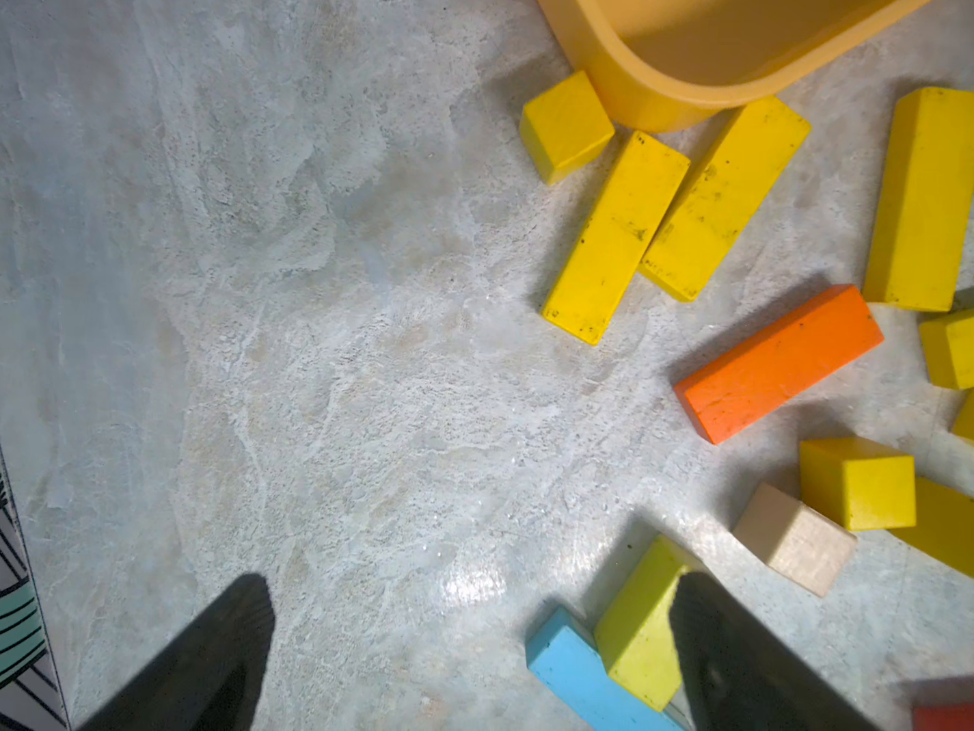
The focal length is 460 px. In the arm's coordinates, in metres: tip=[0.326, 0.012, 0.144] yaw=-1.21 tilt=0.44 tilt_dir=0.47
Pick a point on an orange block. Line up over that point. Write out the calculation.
Orange block: pixel (823, 336)
Where the gripper would land: (485, 427)
Gap right in the image ≈ 0.153 m
Gap up in the image ≈ 0.043 m
Image right, in the arm's axes = (cos(yaw), sin(yaw)) = (cos(-1.21), sin(-1.21)) = (0.353, -0.936)
Image up, in the arm's axes = (-sin(yaw), cos(yaw)) = (0.936, 0.353)
Move = gap right × image right + gap up × image up = 0.153 × (0.353, -0.936) + 0.043 × (0.936, 0.353) = (0.094, -0.128) m
New position = tip + move = (0.326, 0.012) + (0.094, -0.128) = (0.420, -0.116) m
Length of the move = √(0.094² + (-0.128)²) = 0.159 m
Lined up already (within 0.02 m)? 0.159 ≥ 0.02, so no
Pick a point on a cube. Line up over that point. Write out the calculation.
Cube: pixel (859, 479)
Where the gripper would land: (485, 427)
Gap right in the image ≈ 0.158 m
Gap up in the image ≈ -0.014 m
Image right, in the arm's axes = (cos(yaw), sin(yaw)) = (cos(-1.21), sin(-1.21)) = (0.353, -0.936)
Image up, in the arm's axes = (-sin(yaw), cos(yaw)) = (0.936, 0.353)
Move = gap right × image right + gap up × image up = 0.158 × (0.353, -0.936) + (-0.014) × (0.936, 0.353) = (0.043, -0.153) m
New position = tip + move = (0.326, 0.012) + (0.043, -0.153) = (0.369, -0.141) m
Length of the move = √(0.043² + (-0.153)²) = 0.159 m
Lined up already (within 0.02 m)? 0.159 ≥ 0.02, so no
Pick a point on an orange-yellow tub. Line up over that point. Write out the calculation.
Orange-yellow tub: pixel (700, 5)
Where the gripper would land: (485, 427)
Gap right in the image ≈ 0.101 m
Gap up in the image ≈ 0.188 m
Image right, in the arm's axes = (cos(yaw), sin(yaw)) = (cos(-1.21), sin(-1.21)) = (0.353, -0.936)
Image up, in the arm's axes = (-sin(yaw), cos(yaw)) = (0.936, 0.353)
Move = gap right × image right + gap up × image up = 0.101 × (0.353, -0.936) + 0.188 × (0.936, 0.353) = (0.212, -0.028) m
New position = tip + move = (0.326, 0.012) + (0.212, -0.028) = (0.538, -0.016) m
Length of the move = √(0.212² + (-0.028)²) = 0.214 m
Lined up already (within 0.02 m)? 0.214 ≥ 0.02, so no
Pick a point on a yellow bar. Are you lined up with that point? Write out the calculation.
Yellow bar: pixel (937, 134)
Where the gripper would land: (485, 427)
Gap right in the image ≈ 0.199 m
Gap up in the image ≈ 0.126 m
Image right, in the arm's axes = (cos(yaw), sin(yaw)) = (cos(-1.21), sin(-1.21)) = (0.353, -0.936)
Image up, in the arm's axes = (-sin(yaw), cos(yaw)) = (0.936, 0.353)
Move = gap right × image right + gap up × image up = 0.199 × (0.353, -0.936) + 0.126 × (0.936, 0.353) = (0.188, -0.142) m
New position = tip + move = (0.326, 0.012) + (0.188, -0.142) = (0.514, -0.130) m
Length of the move = √(0.188² + (-0.142)²) = 0.236 m
Lined up (within 0.02 m)? 0.236 ≥ 0.02, so no
